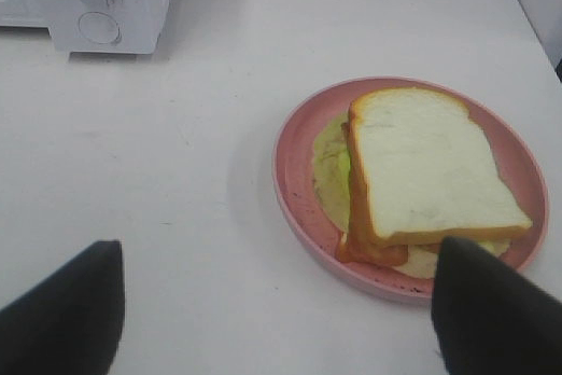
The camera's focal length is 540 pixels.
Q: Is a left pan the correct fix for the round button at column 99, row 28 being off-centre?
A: yes
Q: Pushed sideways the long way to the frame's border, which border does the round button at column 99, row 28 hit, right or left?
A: right
